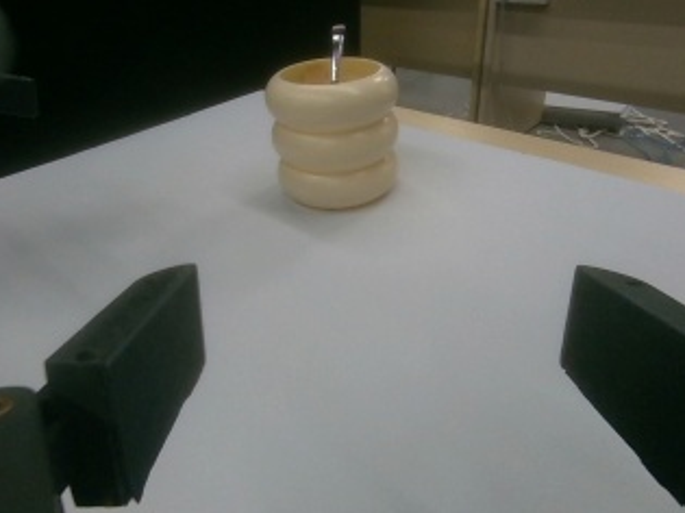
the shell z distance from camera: Shell not found.
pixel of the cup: (335, 131)
